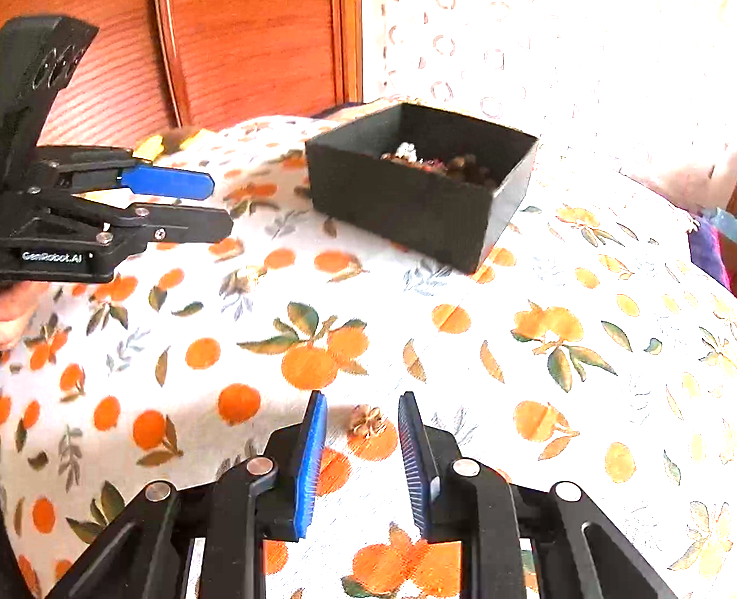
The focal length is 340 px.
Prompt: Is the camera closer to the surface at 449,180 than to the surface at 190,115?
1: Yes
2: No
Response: 1

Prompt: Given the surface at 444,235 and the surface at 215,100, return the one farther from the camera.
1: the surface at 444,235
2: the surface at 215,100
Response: 2

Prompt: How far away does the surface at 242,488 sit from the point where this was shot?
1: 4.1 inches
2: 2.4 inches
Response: 2

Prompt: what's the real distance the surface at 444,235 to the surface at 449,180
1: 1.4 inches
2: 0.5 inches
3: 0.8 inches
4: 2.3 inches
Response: 1

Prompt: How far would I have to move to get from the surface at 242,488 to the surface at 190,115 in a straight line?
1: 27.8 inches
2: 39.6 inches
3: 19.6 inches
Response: 2

